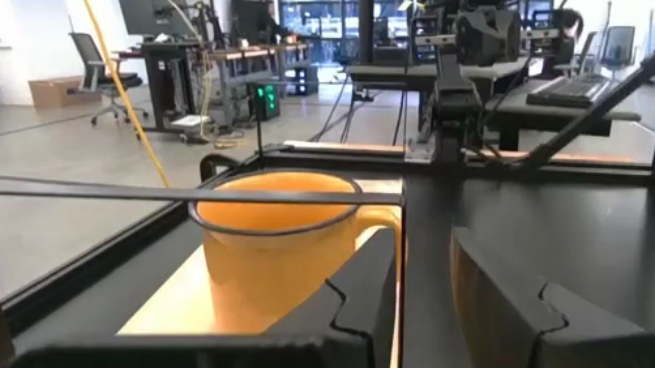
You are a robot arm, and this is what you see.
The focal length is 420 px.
Query: Pick the item nearer the photo's left edge: the yellow mug located at (275, 244) or the handle located at (375, 215)?
Result: the yellow mug
Query: If someone pokes the right side of the handle located at (375, 215) from the camera's perspective, does it slide farther or closer with respect to the yellow mug located at (275, 244)?
Result: closer
